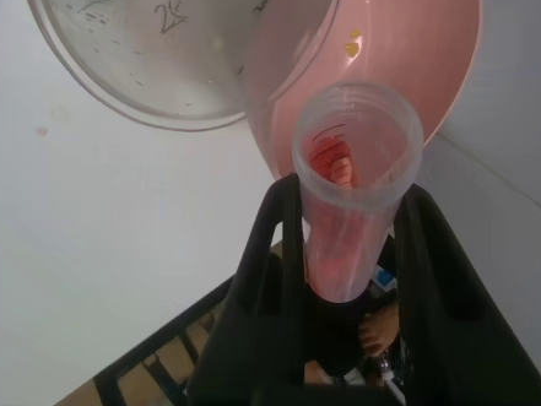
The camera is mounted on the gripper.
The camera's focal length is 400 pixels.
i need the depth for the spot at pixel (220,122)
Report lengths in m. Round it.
Close to 0.26 m.
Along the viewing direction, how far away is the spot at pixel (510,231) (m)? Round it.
0.40 m or so.
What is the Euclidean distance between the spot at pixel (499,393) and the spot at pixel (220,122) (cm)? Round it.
About 22 cm.
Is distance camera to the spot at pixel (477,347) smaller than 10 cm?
yes
